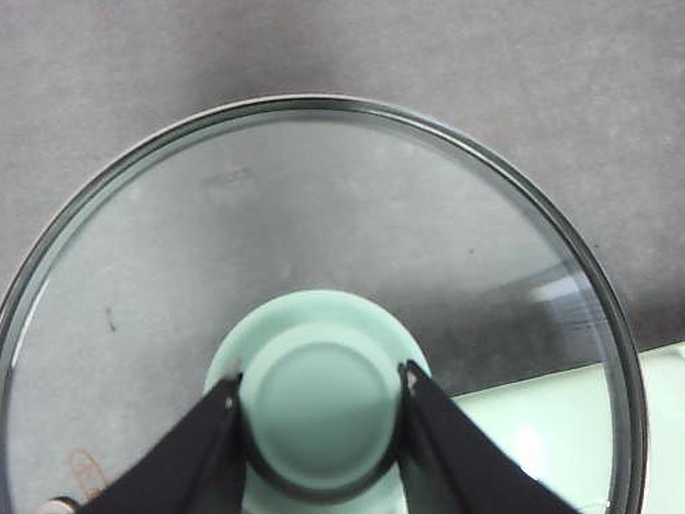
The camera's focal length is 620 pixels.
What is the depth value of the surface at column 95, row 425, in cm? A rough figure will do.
Roughly 36 cm.
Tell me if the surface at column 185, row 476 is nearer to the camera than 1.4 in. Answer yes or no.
no
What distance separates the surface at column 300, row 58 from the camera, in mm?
Depth: 427 mm.
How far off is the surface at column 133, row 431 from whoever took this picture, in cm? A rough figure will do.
That's 36 cm.
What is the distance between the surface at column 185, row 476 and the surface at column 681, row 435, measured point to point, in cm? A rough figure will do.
~27 cm
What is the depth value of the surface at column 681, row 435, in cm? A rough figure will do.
It's 29 cm away.
